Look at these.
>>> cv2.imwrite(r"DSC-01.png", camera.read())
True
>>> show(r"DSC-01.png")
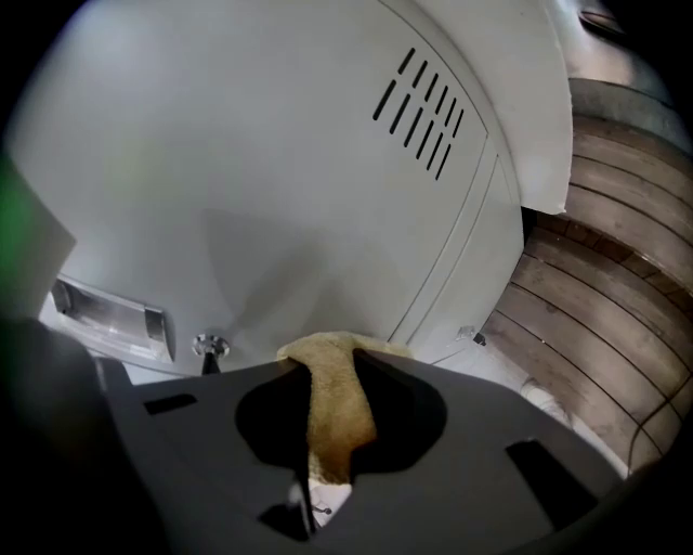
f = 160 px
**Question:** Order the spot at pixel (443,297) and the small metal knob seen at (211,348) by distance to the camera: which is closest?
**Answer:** the small metal knob seen at (211,348)

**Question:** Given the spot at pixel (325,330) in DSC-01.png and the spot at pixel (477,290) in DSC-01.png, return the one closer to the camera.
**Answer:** the spot at pixel (325,330) in DSC-01.png

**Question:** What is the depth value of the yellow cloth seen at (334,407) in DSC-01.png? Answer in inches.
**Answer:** 3.3 inches

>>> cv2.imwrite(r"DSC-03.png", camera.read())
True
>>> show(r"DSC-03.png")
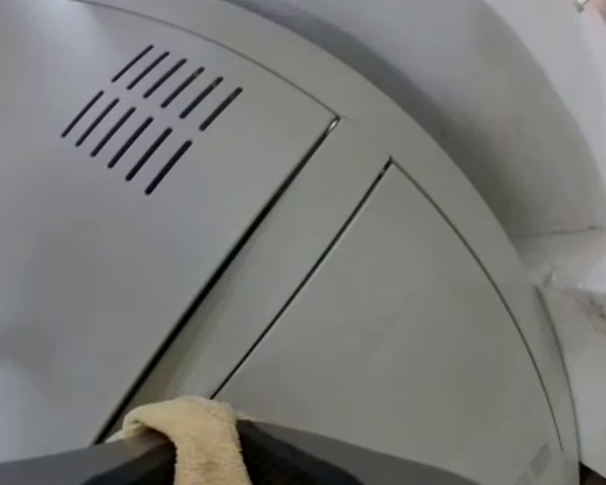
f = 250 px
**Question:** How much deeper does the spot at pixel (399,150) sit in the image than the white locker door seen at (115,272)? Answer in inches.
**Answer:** 2.0 inches

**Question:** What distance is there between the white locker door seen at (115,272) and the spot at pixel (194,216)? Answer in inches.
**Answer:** 1.5 inches

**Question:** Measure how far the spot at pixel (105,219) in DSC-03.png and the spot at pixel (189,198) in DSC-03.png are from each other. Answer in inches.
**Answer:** 1.4 inches

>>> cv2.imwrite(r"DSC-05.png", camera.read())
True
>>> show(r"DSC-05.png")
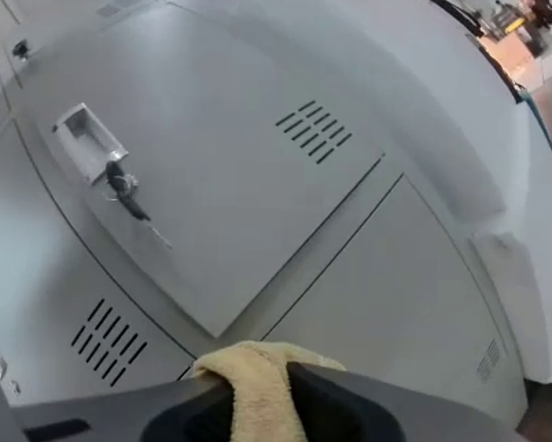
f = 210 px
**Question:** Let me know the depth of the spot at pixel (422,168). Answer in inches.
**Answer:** 9.2 inches

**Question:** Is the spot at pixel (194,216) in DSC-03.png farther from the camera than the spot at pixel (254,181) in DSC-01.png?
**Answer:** yes

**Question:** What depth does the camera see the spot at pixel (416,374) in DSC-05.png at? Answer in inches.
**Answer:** 6.7 inches

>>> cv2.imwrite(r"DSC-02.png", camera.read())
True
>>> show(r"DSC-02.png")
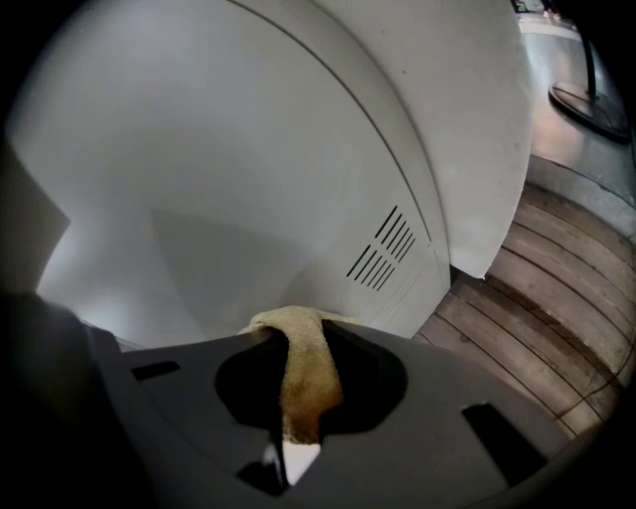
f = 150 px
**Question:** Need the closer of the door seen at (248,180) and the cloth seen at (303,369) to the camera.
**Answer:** the door

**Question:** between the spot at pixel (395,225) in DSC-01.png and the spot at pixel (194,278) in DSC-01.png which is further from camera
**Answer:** the spot at pixel (395,225) in DSC-01.png

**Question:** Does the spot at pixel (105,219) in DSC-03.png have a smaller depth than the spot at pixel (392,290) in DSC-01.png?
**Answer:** yes

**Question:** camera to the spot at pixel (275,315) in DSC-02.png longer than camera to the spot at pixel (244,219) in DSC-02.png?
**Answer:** yes

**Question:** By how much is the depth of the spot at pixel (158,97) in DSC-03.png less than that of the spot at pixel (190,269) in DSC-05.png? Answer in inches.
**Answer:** 2.0 inches

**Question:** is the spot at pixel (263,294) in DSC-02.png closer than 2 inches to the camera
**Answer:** no

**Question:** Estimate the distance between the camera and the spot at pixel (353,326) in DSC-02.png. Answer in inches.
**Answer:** 3.5 inches

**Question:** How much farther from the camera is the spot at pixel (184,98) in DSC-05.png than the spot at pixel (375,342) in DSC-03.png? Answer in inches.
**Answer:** 3.2 inches

